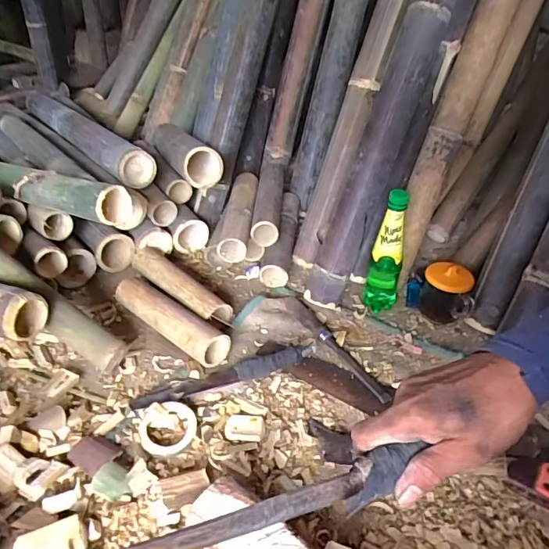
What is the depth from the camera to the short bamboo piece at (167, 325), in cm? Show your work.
Opposite edges: (115, 287), (227, 359)
Physical size across the line of sight ≈ 21.5 cm
Size in the image = √((227 − 115)² + (359 − 287)²) = 133 px
Focal length ≈ 450 px
Depth = focal length × physical size / size in the image = 450 × 21.5 / 133 = 72.7 cm
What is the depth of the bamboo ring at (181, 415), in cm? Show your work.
Opposite edges: (137, 429), (197, 429)
Physical size across the line of sight ≈ 7.7 cm
Size in the image = 197 − 137 = 60 px
Depth = focal length × physical size / size in the image = 450 × 7.7 / 60 = 57.8 cm
